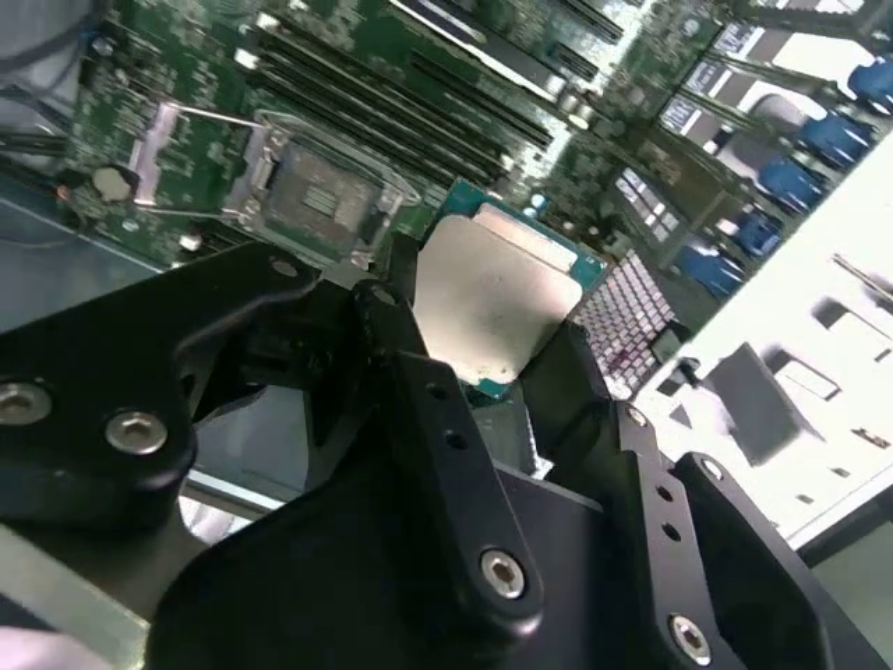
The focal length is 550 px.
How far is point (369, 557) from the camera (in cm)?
6.6
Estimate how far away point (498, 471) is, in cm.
8.7
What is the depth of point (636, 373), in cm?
23.6
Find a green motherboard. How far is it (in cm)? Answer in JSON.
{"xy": [504, 108], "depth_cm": 30.3}
